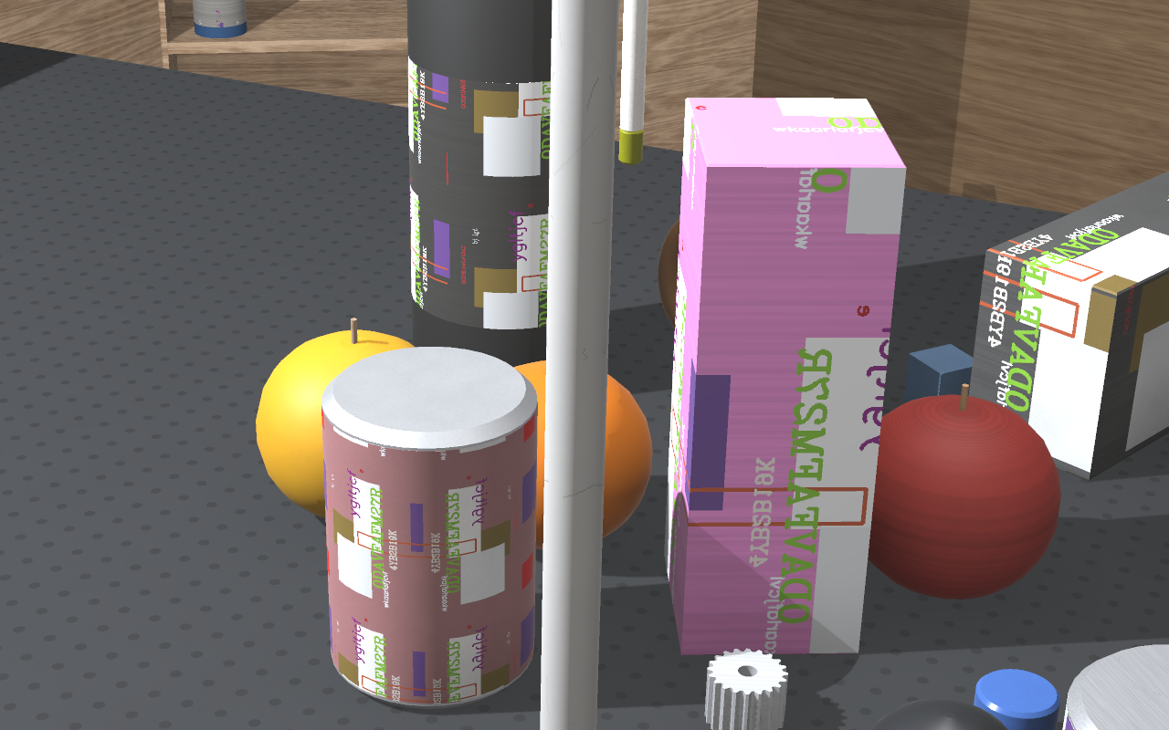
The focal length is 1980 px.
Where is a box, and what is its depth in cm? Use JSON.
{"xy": [778, 370], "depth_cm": 68.2}
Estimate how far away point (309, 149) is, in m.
1.220
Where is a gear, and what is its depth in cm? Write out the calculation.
Location: (745, 692)
Endpoints: (706, 689), (786, 689)
Size in pixels = 786 − 706 = 80 px
Real size ≈ 2.8 cm
Distance from the camera = focal length × real size ÷ size in pixels = 1980 × 2.8 ÷ 80 = 69.3 cm
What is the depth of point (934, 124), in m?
3.498
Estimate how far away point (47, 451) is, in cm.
86.2
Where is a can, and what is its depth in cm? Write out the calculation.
Location: (430, 525)
Endpoints: (429, 347), (429, 708)
Size in pixels = 708 − 347 = 361 px
Real size ≈ 12.7 cm
Distance from the camera = focal length × real size ÷ size in pixels = 1980 × 12.7 ÷ 361 = 69.7 cm
